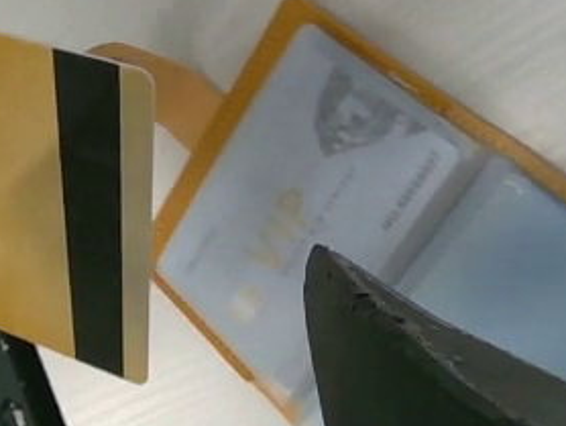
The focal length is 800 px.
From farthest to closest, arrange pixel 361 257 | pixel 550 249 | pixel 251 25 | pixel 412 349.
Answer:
pixel 251 25, pixel 361 257, pixel 550 249, pixel 412 349

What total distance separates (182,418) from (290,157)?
97mm

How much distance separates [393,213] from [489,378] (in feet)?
0.405

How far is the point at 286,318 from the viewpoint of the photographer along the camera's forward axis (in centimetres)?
23.7

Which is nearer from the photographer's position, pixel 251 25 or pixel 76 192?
pixel 76 192

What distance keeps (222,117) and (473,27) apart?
0.077 meters

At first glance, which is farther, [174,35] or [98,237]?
[174,35]

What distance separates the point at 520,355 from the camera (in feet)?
0.671

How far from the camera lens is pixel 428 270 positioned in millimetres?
214

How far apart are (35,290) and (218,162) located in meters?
0.088

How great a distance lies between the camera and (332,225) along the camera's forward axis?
0.746 ft

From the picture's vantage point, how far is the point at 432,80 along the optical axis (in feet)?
0.712

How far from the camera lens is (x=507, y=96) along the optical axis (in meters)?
0.208

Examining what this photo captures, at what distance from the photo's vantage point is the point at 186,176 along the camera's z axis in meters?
0.255

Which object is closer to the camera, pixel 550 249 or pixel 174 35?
pixel 550 249

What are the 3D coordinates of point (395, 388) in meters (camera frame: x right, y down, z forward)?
(0.014, 0.022, 0.108)

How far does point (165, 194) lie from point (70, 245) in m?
0.104

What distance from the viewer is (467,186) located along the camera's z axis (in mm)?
208

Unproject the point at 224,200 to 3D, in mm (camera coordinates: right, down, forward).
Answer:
(-18, -4, 246)

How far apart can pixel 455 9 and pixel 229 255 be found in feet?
0.312

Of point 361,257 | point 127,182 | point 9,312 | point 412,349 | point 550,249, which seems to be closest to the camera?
point 412,349

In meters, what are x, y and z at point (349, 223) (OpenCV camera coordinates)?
(0.017, 0.002, 0.225)

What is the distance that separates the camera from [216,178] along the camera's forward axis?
247 millimetres
